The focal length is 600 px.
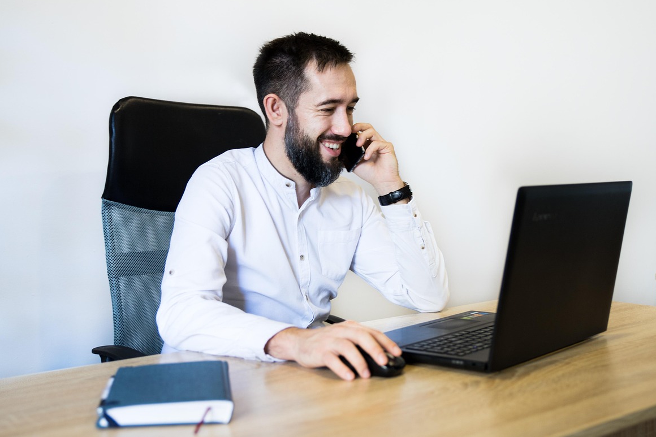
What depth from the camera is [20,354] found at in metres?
1.83

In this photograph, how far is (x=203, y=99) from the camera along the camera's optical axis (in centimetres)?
208

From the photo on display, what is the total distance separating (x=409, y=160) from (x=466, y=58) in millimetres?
551

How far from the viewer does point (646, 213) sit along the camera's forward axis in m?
3.38

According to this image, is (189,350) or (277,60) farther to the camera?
(277,60)

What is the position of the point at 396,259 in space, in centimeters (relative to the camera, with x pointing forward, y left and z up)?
(164, -19, -11)

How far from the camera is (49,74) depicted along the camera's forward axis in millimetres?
1787

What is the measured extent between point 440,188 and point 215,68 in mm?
1099

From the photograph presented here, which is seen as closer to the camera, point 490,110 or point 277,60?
point 277,60

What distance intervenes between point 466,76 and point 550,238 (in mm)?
1900

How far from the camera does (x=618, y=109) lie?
10.6ft

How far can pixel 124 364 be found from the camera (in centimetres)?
105

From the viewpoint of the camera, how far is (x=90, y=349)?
194 cm

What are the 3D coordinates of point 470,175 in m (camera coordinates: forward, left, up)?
(2.71, -0.65, 0.19)

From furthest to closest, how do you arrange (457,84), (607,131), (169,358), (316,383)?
(607,131)
(457,84)
(169,358)
(316,383)

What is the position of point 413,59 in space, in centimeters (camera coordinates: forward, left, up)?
(250, -36, 67)

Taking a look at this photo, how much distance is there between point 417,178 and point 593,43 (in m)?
1.34

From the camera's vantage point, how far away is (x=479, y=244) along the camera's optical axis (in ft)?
9.13

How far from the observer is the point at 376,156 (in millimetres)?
1696

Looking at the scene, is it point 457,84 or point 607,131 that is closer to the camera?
point 457,84

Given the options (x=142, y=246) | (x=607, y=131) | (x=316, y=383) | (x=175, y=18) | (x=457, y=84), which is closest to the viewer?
(x=316, y=383)

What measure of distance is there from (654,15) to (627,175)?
89cm

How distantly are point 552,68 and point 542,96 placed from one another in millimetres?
157
